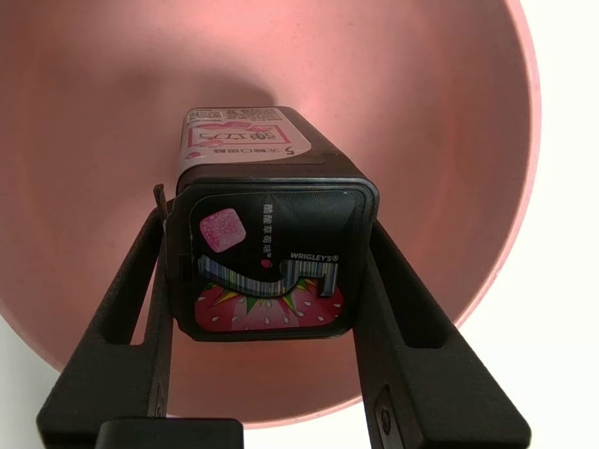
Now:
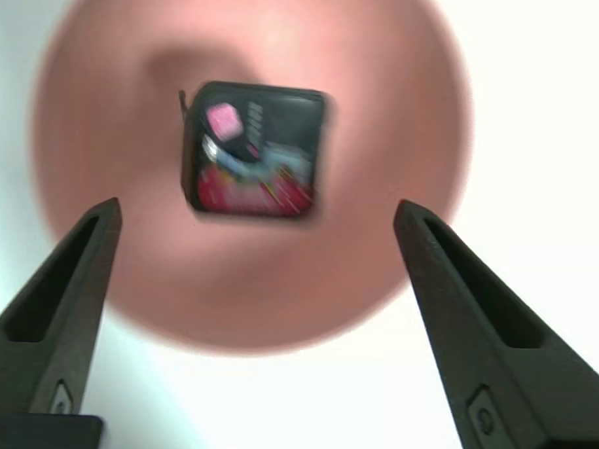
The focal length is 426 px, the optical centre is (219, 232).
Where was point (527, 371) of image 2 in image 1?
on the gripper
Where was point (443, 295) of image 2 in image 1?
on the gripper
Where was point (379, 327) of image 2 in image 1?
hidden
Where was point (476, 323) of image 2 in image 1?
on the gripper
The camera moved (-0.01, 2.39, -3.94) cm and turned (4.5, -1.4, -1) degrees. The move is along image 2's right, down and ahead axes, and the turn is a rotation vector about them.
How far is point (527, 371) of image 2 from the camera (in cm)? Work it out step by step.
Same point in image 1: it moves with the camera, so can't triangulate
Depth by eye ≈ 7.0 cm
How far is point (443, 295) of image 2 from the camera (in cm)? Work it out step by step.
Same point in image 1: it moves with the camera, so can't triangulate
Depth by eye ≈ 9.3 cm
